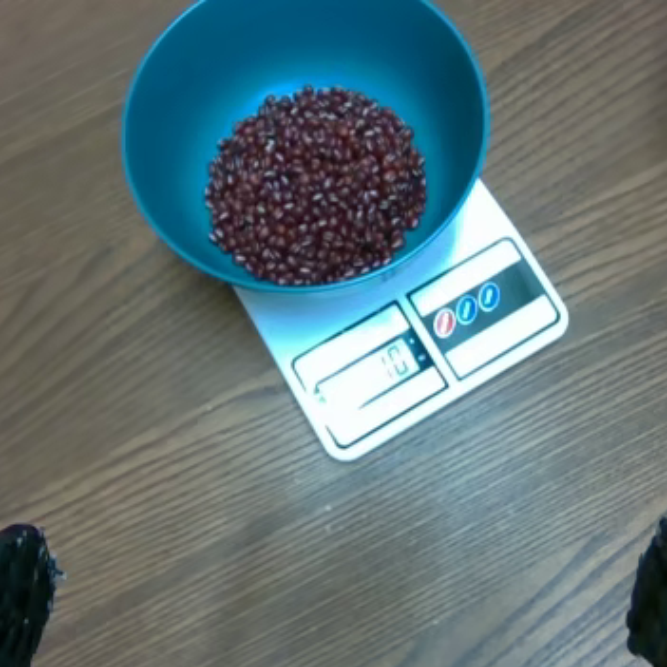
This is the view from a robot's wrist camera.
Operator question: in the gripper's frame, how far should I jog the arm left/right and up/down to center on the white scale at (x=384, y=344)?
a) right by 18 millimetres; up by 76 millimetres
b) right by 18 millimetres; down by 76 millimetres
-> b
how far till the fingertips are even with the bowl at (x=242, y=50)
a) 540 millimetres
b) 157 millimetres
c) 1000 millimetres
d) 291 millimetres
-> d
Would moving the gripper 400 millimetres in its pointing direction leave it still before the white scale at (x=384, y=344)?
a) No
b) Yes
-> a
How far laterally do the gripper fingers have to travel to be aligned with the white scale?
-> right by 18 millimetres
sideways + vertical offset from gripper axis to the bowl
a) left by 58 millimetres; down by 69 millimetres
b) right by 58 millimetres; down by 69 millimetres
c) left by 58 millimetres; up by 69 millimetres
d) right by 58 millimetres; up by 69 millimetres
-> c
